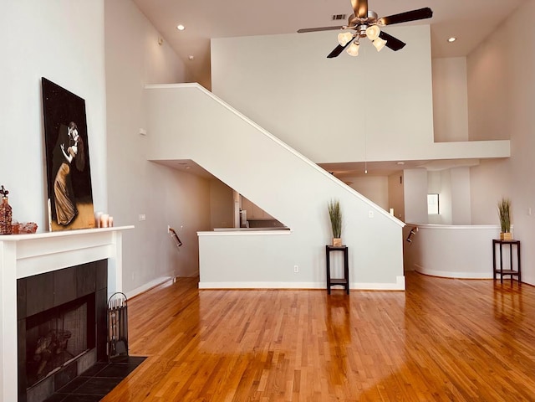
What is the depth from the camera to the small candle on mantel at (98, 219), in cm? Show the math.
Opposite edges: (98, 211), (98, 228)
True size across the line of sight ≈ 14.9 cm
Apparent size = 228 - 211 = 17 px
Focal length ≈ 370 px
Depth = focal length * true size / apparent size = 370 * 14.9 / 17 = 324.3 cm
